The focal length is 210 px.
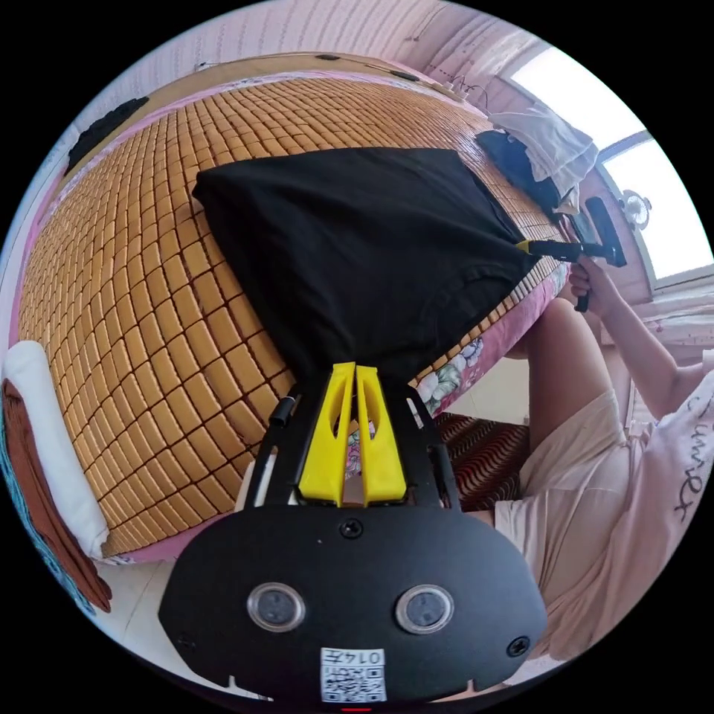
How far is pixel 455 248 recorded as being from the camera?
0.256 m

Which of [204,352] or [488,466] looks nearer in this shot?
[204,352]

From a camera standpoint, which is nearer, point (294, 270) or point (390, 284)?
point (294, 270)

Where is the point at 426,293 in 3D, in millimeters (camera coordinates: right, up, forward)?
(79, 86, 242)

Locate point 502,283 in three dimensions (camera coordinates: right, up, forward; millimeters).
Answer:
(224, 127, 276)

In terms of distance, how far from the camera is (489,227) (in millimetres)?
296

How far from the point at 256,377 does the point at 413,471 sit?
6.82 inches

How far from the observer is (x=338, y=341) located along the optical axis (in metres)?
0.199

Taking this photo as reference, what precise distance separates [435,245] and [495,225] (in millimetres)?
196

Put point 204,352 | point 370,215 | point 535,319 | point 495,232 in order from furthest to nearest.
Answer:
point 535,319 > point 495,232 > point 370,215 > point 204,352

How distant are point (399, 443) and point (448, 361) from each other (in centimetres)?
21.5

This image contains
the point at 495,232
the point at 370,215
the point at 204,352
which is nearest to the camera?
the point at 204,352

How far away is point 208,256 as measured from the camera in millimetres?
178

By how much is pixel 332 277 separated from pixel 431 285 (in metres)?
0.125

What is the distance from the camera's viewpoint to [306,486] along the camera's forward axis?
6.1 centimetres

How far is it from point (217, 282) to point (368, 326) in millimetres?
170

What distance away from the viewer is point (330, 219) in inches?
7.93

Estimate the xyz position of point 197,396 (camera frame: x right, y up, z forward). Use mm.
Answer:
(-165, -34, 169)

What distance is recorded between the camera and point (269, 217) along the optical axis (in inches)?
6.56

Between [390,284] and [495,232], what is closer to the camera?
[390,284]

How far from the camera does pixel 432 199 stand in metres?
0.258

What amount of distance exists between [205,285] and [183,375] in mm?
97

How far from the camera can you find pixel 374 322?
21.9 centimetres
